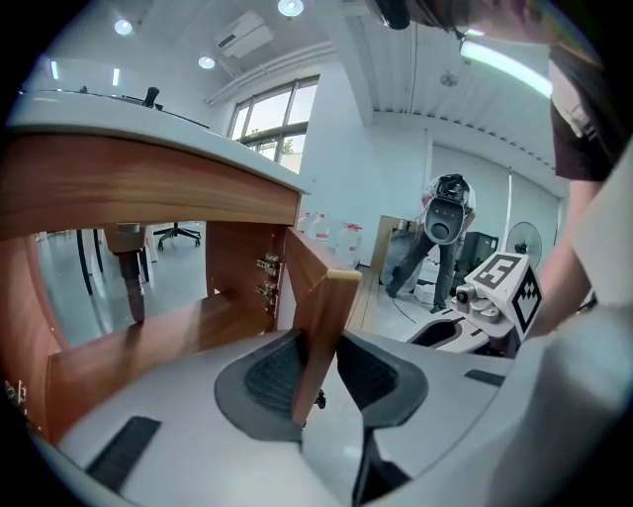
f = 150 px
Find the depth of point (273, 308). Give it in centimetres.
37.3
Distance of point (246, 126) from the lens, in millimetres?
3506
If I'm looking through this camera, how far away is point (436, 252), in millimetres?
2188
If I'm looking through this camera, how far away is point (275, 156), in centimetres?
328.1
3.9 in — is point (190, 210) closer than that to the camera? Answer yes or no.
No
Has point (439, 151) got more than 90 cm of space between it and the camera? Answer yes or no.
Yes
